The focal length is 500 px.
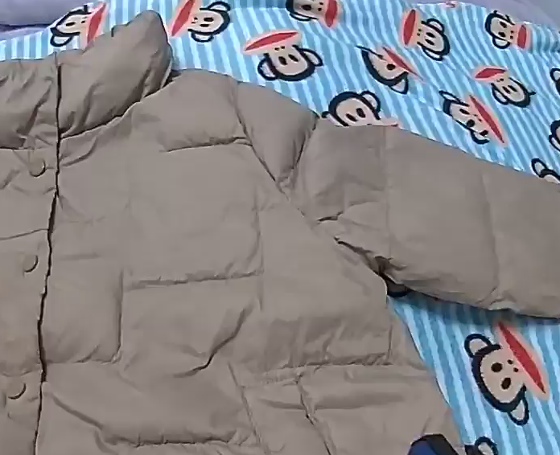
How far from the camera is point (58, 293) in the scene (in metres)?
0.323

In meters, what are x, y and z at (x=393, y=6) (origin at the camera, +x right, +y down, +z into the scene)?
(0.158, -0.293, 0.596)

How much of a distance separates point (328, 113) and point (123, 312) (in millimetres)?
283

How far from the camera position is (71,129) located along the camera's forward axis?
407 mm

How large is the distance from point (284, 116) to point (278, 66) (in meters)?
0.102

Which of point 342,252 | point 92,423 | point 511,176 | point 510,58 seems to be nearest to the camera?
point 92,423

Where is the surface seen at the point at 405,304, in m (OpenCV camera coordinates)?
(0.099, 0.057, 0.375)

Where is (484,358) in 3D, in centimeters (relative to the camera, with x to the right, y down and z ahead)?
(16.8, 9.8, 36.4)

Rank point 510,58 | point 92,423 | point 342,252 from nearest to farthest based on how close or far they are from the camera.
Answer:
point 92,423 → point 342,252 → point 510,58

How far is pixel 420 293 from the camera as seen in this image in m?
0.385

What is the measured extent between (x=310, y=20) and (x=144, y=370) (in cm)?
45.2

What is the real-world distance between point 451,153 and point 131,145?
0.952 ft

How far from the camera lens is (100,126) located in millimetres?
414

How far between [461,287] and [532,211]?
13.9 cm

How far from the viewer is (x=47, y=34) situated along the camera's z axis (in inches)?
20.37

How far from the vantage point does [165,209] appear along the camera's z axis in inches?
14.60

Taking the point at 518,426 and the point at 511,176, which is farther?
the point at 511,176

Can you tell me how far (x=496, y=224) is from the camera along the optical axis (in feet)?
1.316

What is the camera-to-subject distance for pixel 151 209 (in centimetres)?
37.1

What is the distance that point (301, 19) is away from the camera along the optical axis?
55.8 cm

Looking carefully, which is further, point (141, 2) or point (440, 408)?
point (141, 2)

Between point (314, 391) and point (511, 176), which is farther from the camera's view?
point (511, 176)

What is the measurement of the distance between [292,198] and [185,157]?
0.307ft
